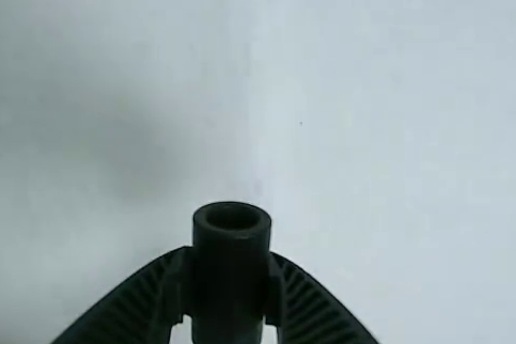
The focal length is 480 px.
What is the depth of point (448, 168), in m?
0.169
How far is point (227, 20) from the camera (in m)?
0.153
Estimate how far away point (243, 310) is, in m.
0.127
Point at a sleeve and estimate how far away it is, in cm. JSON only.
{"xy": [232, 234], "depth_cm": 11.9}
